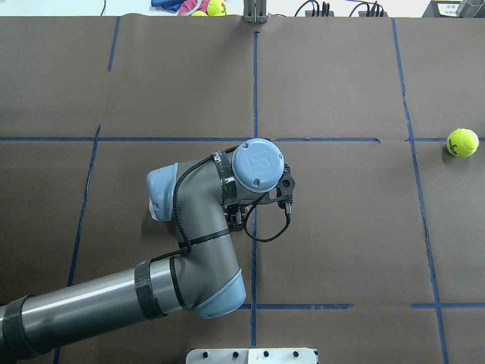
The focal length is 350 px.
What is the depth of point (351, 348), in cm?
73.0
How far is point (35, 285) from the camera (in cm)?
76.4
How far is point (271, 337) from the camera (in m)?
0.73
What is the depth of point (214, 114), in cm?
92.2
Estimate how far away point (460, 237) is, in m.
0.81
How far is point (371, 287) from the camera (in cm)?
77.0
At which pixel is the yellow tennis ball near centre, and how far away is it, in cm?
(461, 142), 83.6 cm
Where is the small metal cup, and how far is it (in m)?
(466, 8), 1.080 m
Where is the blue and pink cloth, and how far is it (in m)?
(185, 8), 1.166 m
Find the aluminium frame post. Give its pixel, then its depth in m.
(254, 11), 0.992 m
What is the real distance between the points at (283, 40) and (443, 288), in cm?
76.1
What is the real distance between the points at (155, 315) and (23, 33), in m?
0.97
